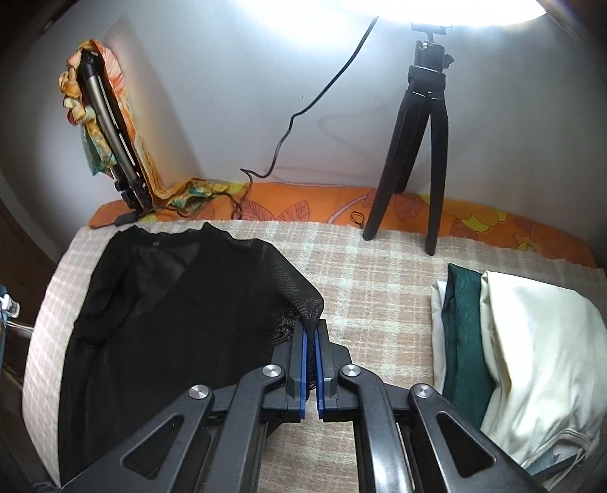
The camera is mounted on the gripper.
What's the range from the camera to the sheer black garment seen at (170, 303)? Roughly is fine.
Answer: About 22 cm
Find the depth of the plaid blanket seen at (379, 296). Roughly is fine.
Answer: About 19 cm
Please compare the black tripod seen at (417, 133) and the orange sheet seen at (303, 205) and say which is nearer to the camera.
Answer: The black tripod
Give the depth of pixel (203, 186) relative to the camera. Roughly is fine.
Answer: About 32 cm
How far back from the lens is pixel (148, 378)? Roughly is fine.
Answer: About 17 cm
